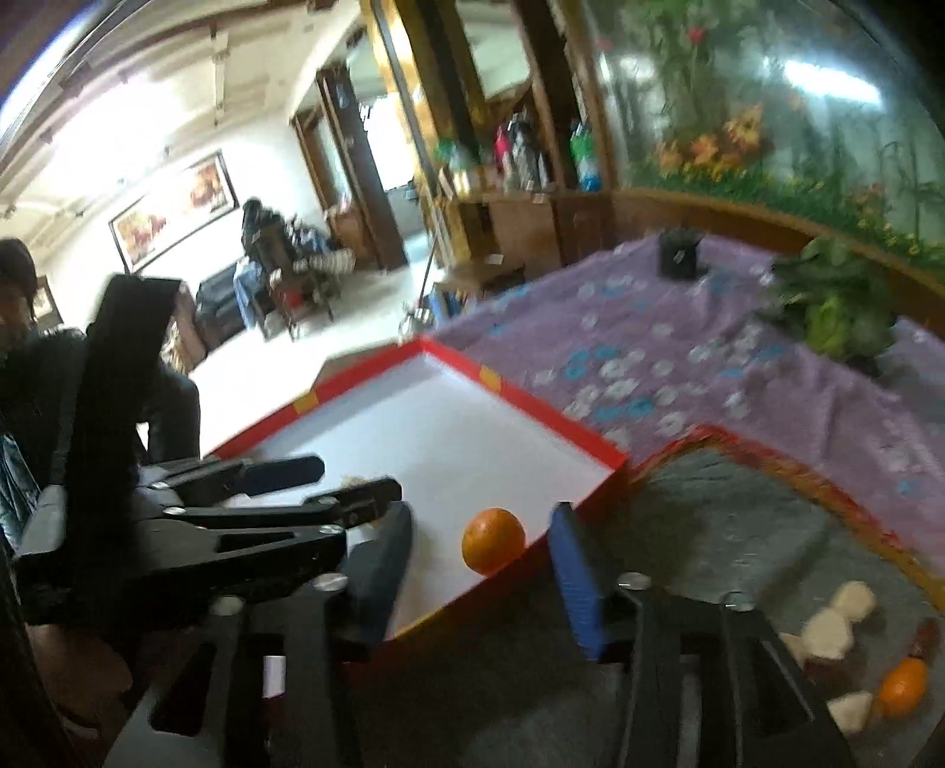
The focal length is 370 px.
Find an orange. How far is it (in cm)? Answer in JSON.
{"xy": [494, 537], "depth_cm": 16.0}
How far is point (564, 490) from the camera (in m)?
0.208
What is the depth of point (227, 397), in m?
2.291
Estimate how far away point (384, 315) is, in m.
2.524
